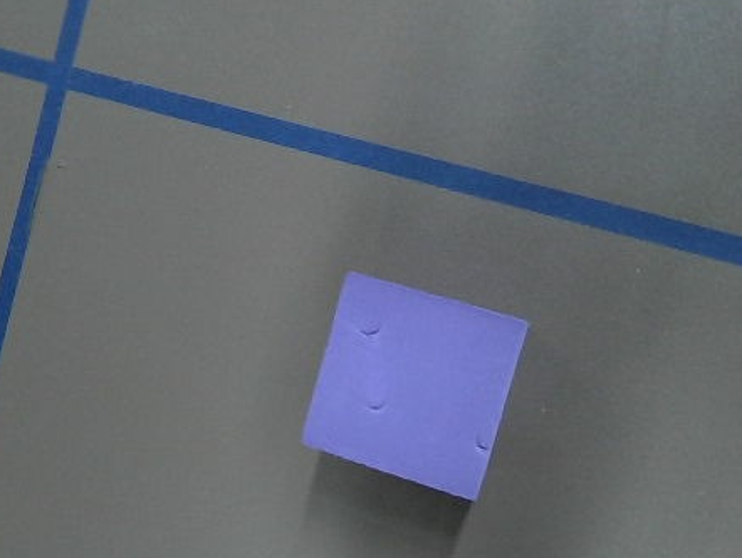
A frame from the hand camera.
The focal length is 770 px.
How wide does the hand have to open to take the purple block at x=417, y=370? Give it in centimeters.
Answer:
6.0 centimeters
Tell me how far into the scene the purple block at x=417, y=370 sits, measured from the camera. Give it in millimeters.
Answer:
It's 250 millimeters away.
